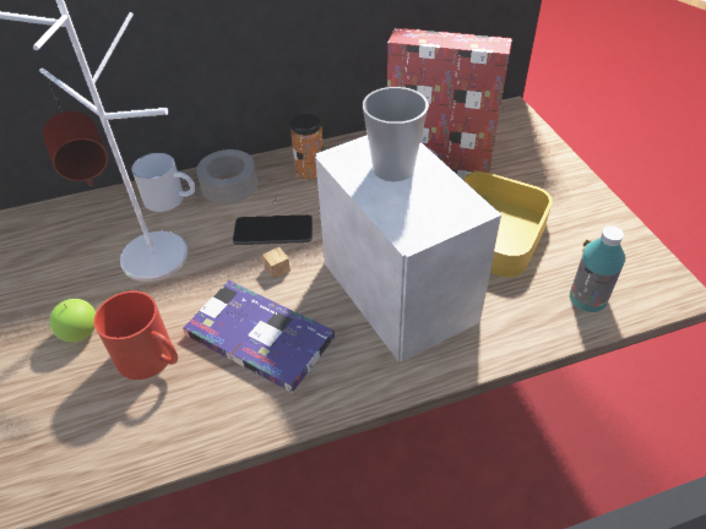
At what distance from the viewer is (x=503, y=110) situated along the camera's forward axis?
1439 mm

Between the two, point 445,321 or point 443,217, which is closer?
point 443,217

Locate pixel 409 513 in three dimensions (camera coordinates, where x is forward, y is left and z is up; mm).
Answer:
(1497, -135, -593)

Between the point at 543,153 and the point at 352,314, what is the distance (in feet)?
1.92

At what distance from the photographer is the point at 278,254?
1098 mm

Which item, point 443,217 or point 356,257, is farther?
point 356,257

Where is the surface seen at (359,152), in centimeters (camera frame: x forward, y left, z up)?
(95.6, -1.0, 17.1)

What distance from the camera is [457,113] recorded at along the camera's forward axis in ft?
3.71

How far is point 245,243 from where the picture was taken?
3.799 ft

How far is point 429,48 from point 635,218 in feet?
1.66

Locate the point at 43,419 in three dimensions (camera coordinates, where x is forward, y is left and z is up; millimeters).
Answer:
(926, 456, -229)

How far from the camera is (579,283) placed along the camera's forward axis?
1.01 m

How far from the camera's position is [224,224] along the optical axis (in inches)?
47.34

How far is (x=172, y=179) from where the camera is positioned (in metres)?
1.20

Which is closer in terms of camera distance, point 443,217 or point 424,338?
point 443,217

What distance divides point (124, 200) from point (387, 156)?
642 millimetres

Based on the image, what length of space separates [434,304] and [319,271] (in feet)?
0.89

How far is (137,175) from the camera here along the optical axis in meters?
1.18

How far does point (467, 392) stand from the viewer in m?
0.95

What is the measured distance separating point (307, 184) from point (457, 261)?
0.50 meters

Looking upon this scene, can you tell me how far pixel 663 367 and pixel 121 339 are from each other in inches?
58.45
